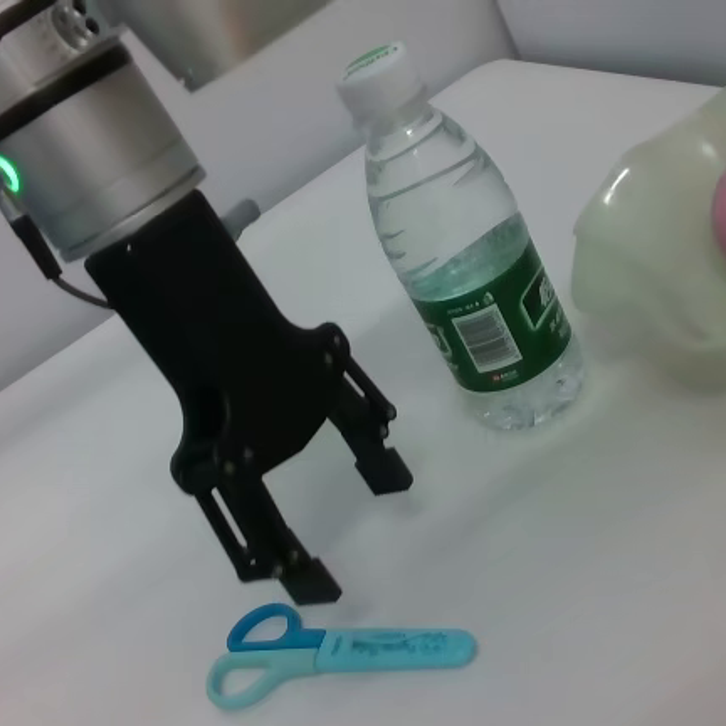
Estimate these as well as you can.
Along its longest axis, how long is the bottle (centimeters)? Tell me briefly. Taking its longest dimension, the bottle measures about 17.9 cm.
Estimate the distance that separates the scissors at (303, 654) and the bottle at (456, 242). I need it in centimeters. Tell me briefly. A string stretched from the scissors at (303, 654) to the bottle at (456, 242) would measure 18.0 cm.
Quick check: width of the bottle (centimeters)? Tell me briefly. Edge to edge, the bottle spans 5.8 cm.
